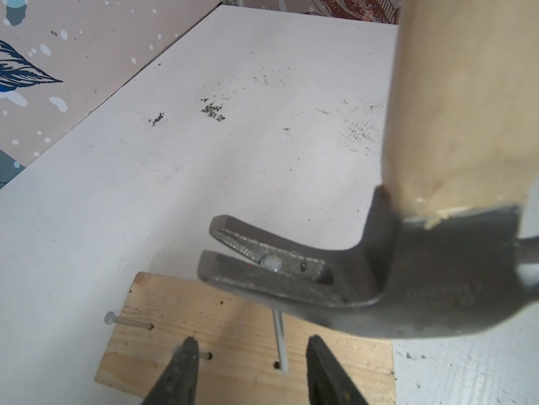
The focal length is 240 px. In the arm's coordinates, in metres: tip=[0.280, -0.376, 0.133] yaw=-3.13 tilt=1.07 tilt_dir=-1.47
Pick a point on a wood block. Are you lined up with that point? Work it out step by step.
Wood block: at (246, 393)
Where the gripper would land if it went straight down: (272, 361)
Offset right in the image ≈ -0.017 m
Offset up in the image ≈ -0.017 m
Image right, in the arm's axes = (cos(yaw), sin(yaw)) = (cos(-3.13), sin(-3.13)) = (-1.000, -0.012)
Image up, in the arm's axes = (-sin(yaw), cos(yaw)) = (0.012, -1.000)
Move = offset right × image right + offset up × image up = -0.017 × (-1.000, -0.012) + (-0.017) × (0.012, -1.000) = (0.017, 0.017) m
New position = tip + move = (0.280, -0.376) + (0.017, 0.017) = (0.297, -0.359) m
Length of the move = √(0.017² + 0.017²) = 0.024 m
Lined up (within 0.02 m)? 0.024 ≥ 0.02, so no
